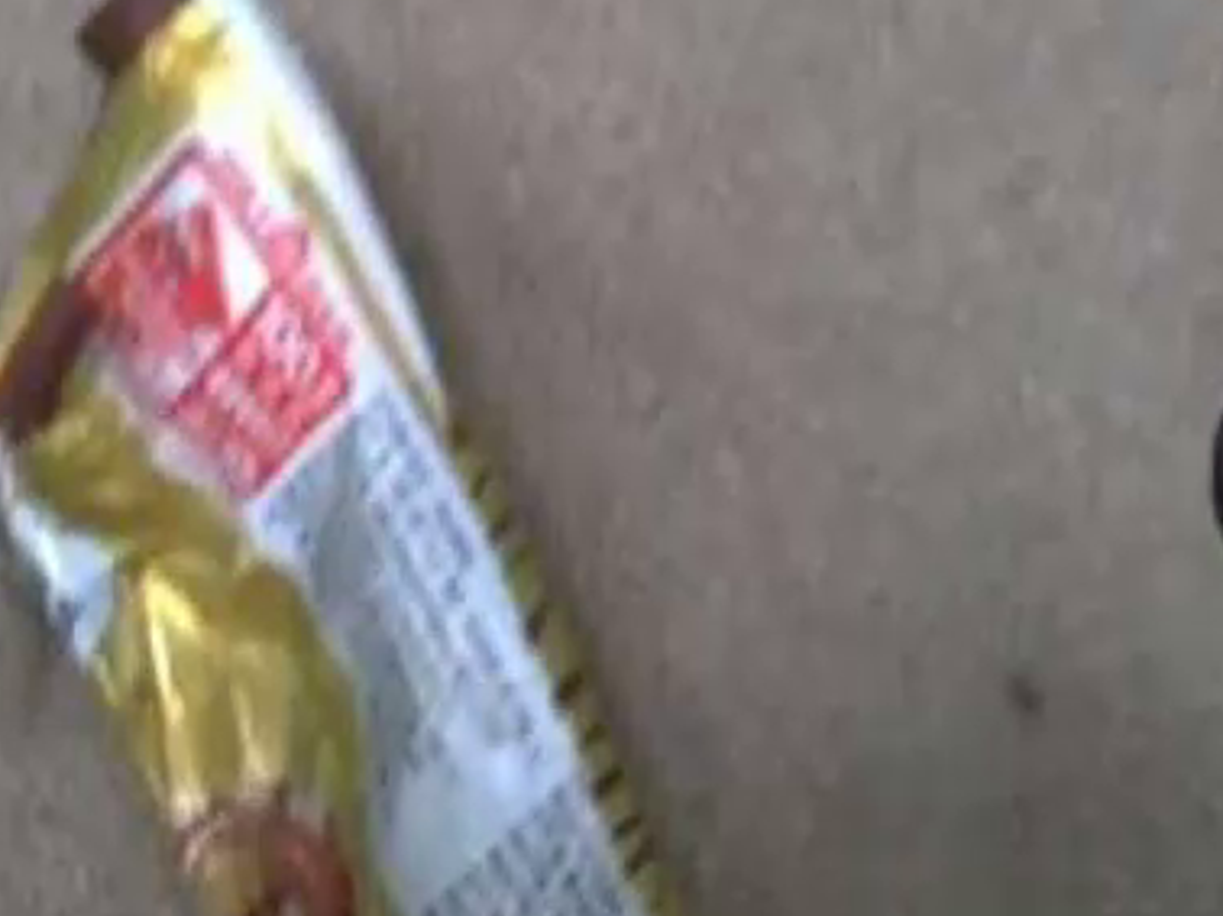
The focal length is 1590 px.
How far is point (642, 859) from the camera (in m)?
0.186
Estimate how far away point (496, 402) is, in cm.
20.7
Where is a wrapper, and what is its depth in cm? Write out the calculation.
Pixel: (380, 703)
Opposite edges: (186, 859), (577, 680)
Span in pixels = √((577 - 186)² + (859 - 680)²) = 430 px
True span ≈ 4.8 cm
Depth = focal length · true span / span in pixels = 1590 · 4.8 / 430 = 17.7 cm
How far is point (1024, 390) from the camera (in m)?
0.208
